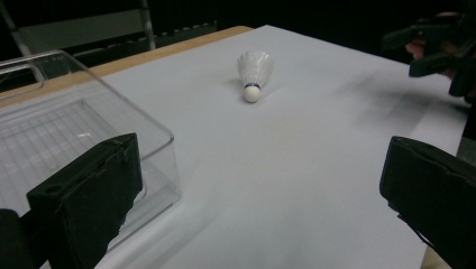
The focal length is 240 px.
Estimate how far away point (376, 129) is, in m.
0.344
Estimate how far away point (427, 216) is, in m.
0.069
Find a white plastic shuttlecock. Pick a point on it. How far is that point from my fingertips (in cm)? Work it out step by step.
Where the fingertips would meet: at (260, 148), depth ≈ 11.2 cm
White plastic shuttlecock: at (255, 61), depth ≈ 38.7 cm
Forward = object depth - fingertip depth = 38.7 - 11.2 = 27.5 cm
Right of the fingertips ≈ 1.9 cm
Down from the fingertips ≈ -12.3 cm
Total distance = √(forward² + right² + down²) = √(27.5² + 1.9² + (-12.3)²) = 30.2 cm
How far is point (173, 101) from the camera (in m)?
0.372
